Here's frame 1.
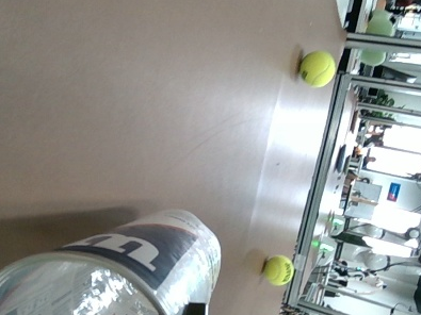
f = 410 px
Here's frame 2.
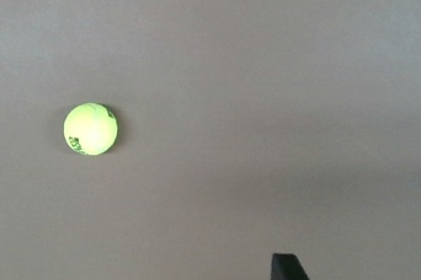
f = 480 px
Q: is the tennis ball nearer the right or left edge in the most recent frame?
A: Left.
